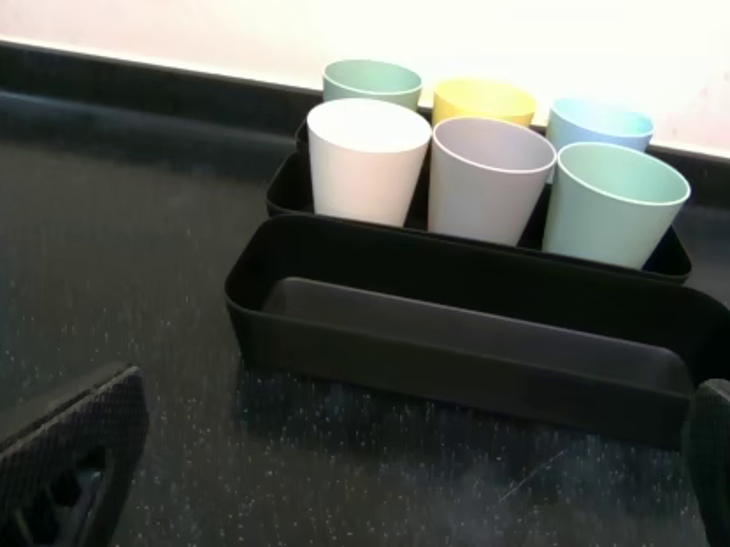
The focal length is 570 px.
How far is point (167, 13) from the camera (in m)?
0.50
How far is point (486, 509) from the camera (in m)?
0.24
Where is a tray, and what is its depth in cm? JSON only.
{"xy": [388, 309], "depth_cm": 34.1}
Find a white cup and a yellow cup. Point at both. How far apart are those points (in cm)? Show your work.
White cup: pixel (369, 135), depth ≈ 38.8 cm
Yellow cup: pixel (465, 97), depth ≈ 42.9 cm
Gap in the image plane ≈ 8.0 cm
Depth gap = 42.9 − 38.8 = 4.1 cm
Total distance = √(gap in the image plane² + depth gap²) = √(8.0² + 4.1²) = 9.0 cm
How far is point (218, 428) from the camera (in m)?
0.26
